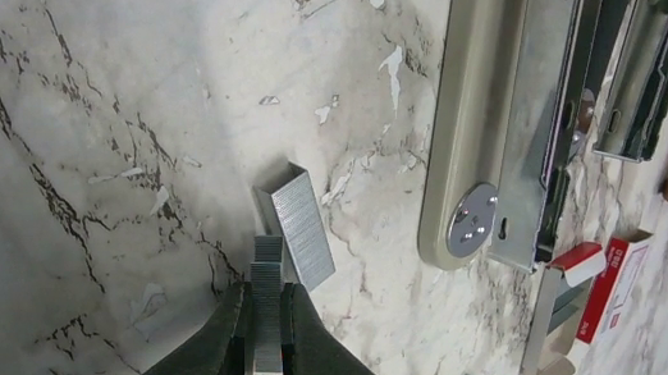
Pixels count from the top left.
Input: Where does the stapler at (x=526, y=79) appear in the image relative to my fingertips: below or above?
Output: above
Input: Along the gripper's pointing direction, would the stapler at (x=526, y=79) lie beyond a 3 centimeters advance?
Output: yes
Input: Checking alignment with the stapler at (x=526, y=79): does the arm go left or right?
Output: right
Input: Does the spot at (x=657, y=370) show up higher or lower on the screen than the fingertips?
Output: lower
